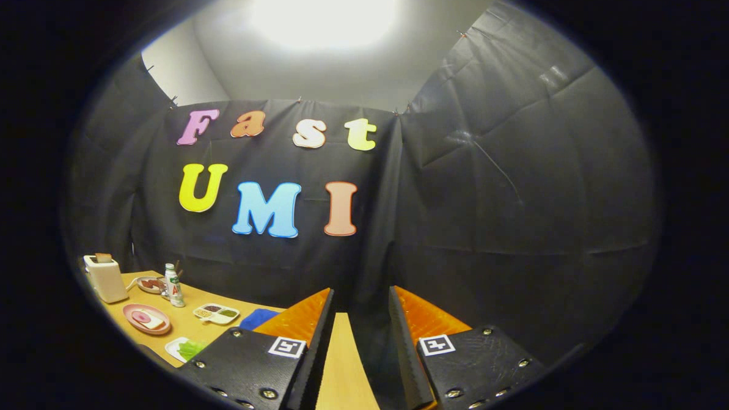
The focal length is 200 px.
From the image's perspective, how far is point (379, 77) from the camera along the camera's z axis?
55.7cm

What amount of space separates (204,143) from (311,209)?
0.58m

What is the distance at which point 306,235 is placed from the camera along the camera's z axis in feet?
2.10

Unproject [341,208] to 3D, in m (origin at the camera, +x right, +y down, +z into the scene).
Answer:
(-0.078, 0.012, 0.672)

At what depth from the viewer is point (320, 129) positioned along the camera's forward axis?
0.67 meters

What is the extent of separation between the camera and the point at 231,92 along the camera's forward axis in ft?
2.08

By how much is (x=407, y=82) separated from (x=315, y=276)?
826mm

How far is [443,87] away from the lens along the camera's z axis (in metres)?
0.52

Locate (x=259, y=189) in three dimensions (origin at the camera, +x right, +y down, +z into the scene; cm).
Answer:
(-36.2, -6.5, 62.3)

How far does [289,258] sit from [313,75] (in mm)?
762

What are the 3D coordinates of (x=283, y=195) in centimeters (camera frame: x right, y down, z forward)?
(-27.4, -3.7, 63.9)

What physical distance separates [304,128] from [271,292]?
0.69 meters

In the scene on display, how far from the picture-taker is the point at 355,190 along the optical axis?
69.0cm

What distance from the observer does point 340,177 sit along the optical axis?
2.233 ft

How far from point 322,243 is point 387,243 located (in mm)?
220

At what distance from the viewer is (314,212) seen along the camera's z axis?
0.65 m

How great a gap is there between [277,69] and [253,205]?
0.63 meters

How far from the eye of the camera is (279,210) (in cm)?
63.0
